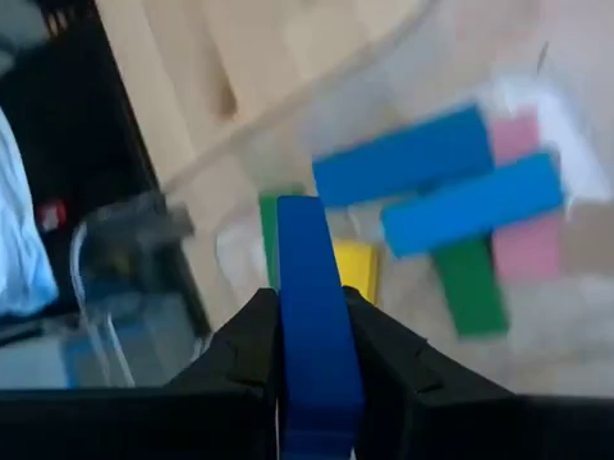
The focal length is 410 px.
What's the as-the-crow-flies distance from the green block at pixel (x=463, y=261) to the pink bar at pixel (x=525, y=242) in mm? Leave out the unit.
28
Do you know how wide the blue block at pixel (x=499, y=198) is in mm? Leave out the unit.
25
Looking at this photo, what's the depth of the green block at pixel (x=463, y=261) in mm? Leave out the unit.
203
